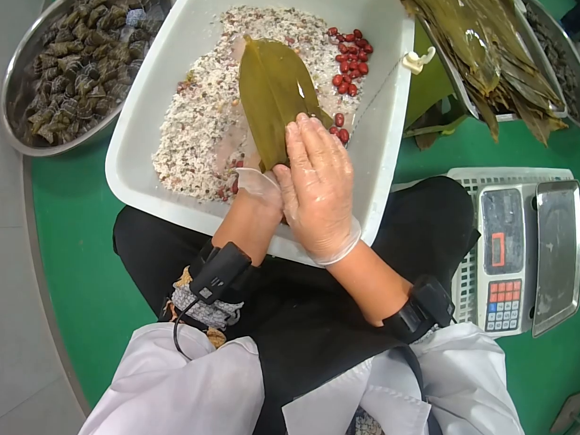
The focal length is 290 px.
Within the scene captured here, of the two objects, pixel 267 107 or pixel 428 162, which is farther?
pixel 428 162

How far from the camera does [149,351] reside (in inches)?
9.66

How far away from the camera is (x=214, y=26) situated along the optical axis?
494mm

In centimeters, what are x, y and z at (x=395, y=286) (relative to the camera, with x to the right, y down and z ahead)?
(12.7, 8.0, 32.4)

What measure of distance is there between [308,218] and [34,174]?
1.147 meters

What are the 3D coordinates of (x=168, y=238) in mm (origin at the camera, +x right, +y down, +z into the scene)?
(-173, 30, 391)

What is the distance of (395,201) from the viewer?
0.503m

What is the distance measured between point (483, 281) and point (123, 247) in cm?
68.9

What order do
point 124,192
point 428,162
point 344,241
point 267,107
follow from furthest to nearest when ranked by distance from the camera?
point 428,162
point 124,192
point 344,241
point 267,107

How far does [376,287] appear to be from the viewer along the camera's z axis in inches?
12.61

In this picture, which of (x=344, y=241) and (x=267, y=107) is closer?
(x=267, y=107)

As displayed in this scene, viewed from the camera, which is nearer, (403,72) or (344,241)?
(344,241)

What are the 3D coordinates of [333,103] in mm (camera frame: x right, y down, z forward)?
(91, -225, 540)

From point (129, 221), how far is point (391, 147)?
0.395 metres

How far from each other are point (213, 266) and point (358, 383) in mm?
180

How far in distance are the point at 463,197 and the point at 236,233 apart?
0.388 metres

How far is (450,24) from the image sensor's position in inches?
14.93

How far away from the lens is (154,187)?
45.2 cm

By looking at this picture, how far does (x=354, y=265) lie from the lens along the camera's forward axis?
1.062 ft

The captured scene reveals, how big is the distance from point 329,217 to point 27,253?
1119 mm

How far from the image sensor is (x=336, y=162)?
0.304 m

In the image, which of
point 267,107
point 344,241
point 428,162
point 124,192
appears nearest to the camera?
point 267,107

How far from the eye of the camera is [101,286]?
2.825ft
